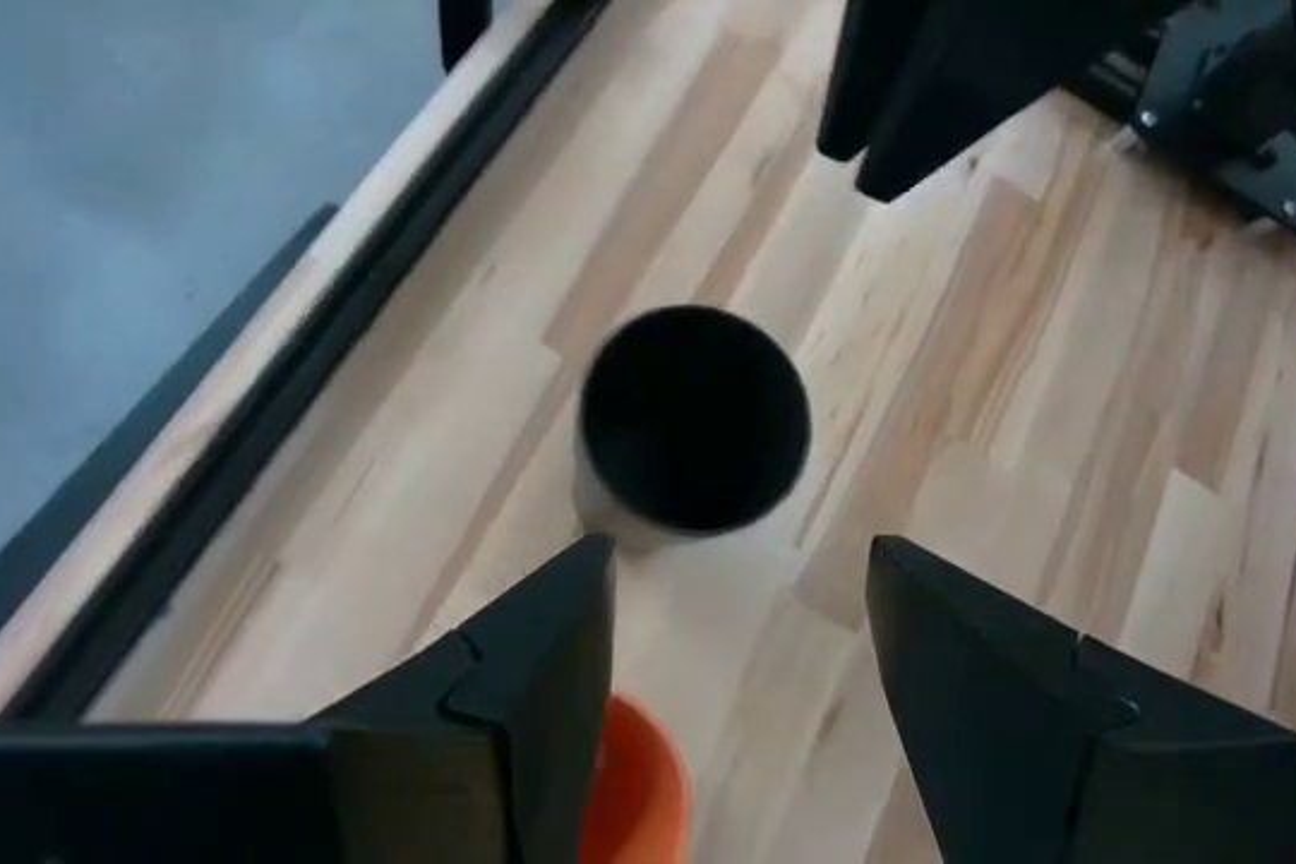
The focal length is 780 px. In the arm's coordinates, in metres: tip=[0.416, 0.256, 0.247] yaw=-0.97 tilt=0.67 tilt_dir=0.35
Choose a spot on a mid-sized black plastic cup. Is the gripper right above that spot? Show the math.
Mid-sized black plastic cup: at (692, 411)
Where the gripper would land: (601, 647)
Gap right in the picture ≈ 0.030 m
Gap up in the picture ≈ 0.093 m
Picture right, in the arm's axes = (cos(yaw), sin(yaw)) = (cos(-0.97), sin(-0.97)) = (0.565, -0.825)
Picture up, in the arm's axes = (-sin(yaw), cos(yaw)) = (0.825, 0.565)
Move = gap right × picture right + gap up × picture up = 0.030 × (0.565, -0.825) + 0.093 × (0.825, 0.565) = (0.094, 0.028) m
Target = tip + move = (0.416, 0.256) + (0.094, 0.028) = (0.510, 0.284) m
Distance to move = √(0.094² + 0.028²) = 0.098 m
Lined up (within 0.02 m)? 0.098 ≥ 0.02, so no
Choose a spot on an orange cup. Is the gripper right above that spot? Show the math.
Orange cup: at (639, 802)
Where the gripper would land: (601, 647)
Gap right in the picture ≈ 0.008 m
Gap up in the picture ≈ -0.055 m
Picture right, in the arm's axes = (cos(yaw), sin(yaw)) = (cos(-0.97), sin(-0.97)) = (0.565, -0.825)
Picture up, in the arm's axes = (-sin(yaw), cos(yaw)) = (0.825, 0.565)
Move = gap right × picture right + gap up × picture up = 0.008 × (0.565, -0.825) + (-0.055) × (0.825, 0.565) = (-0.041, -0.038) m
Target = tip + move = (0.416, 0.256) + (-0.041, -0.038) = (0.375, 0.218) m
Distance to move = √((-0.041)² + (-0.038)²) = 0.056 m
Lined up (within 0.02 m)? 0.056 ≥ 0.02, so no
